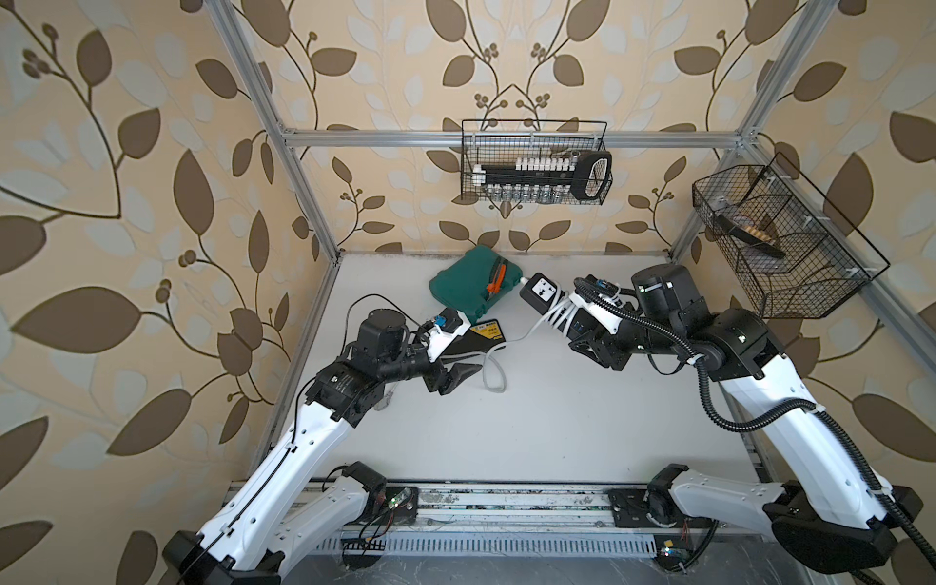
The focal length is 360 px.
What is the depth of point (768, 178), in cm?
81.9
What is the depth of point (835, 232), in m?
0.685
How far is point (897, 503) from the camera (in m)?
0.371
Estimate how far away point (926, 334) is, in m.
0.540
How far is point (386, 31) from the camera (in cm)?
77.9
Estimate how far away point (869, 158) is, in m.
0.648
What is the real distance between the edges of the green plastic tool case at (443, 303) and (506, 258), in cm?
23.1
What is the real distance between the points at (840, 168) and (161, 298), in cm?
126.3
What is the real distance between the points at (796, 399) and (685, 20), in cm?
78.1
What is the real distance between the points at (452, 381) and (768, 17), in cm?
97.7
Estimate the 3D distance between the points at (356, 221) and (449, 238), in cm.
30.9
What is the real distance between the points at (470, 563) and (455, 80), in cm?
103.2
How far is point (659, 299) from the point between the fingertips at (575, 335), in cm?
20.6
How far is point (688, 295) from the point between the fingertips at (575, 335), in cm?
22.9
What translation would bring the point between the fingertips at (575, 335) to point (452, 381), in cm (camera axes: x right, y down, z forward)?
-22.2, 7.2, -5.1
